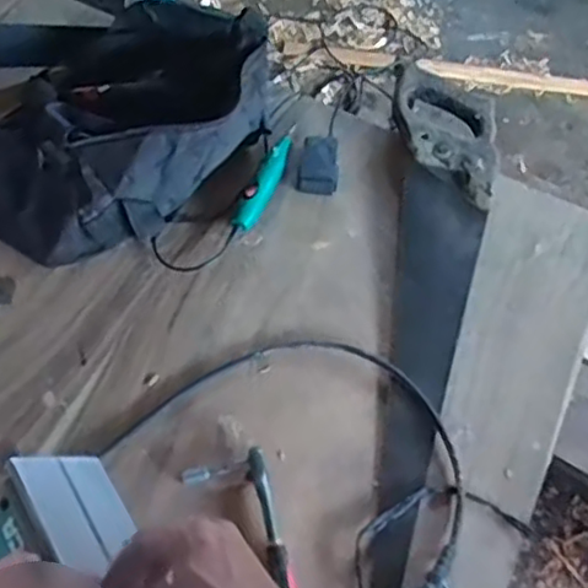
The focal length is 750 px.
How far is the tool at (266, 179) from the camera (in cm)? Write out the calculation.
Opposite edges: (294, 127), (237, 231)
Physical size parallel to the image plane: about 13.5 cm
Apparent size = sqrt((294 - 237)^2 + (231 - 127)^2) = 119 px
Depth = focal length * physical size / apparent size = 750 * 13.5 / 119 = 85.1 cm
